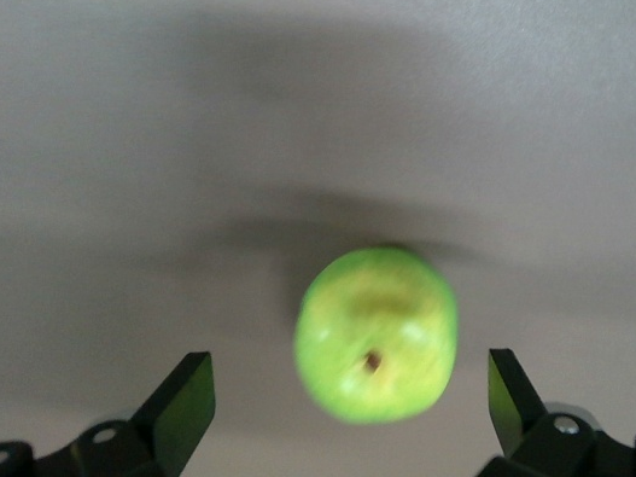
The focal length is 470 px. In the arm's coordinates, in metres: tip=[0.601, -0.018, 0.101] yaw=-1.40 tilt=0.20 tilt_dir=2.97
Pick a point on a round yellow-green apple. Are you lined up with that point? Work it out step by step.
Round yellow-green apple: pixel (377, 336)
Spot straight below the gripper: (363, 291)
Gap right in the picture: about 0.006 m
Gap up in the picture: about -0.017 m
Picture right, in the arm's axes = (cos(yaw), sin(yaw)) = (cos(-1.40), sin(-1.40)) = (0.170, -0.985)
Picture up, in the arm's axes = (-sin(yaw), cos(yaw)) = (0.985, 0.170)
Move = gap right * picture right + gap up * picture up = 0.006 * (0.170, -0.985) + (-0.017) * (0.985, 0.170) = (-0.016, -0.009) m
Target = tip + move = (0.601, -0.018) + (-0.016, -0.009) = (0.585, -0.027) m
Length of the move = sqrt((-0.016)^2 + (-0.009)^2) = 0.018 m
Lined up (within 0.02 m)? 0.018 < 0.02, so yes
